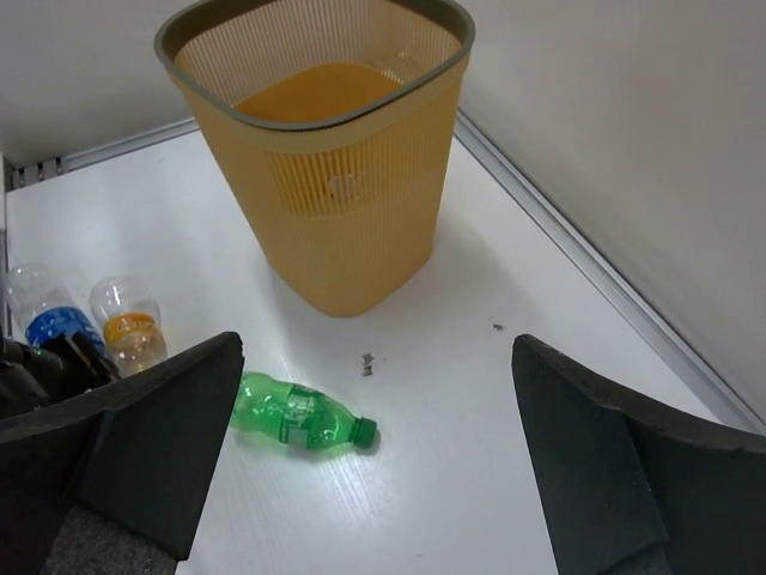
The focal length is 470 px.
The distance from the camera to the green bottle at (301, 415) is 46.9 centimetres.
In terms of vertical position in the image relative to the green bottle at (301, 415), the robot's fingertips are further up.
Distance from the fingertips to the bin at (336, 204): 28.6 centimetres.
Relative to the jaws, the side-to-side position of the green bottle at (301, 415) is 8.8 centimetres to the left.
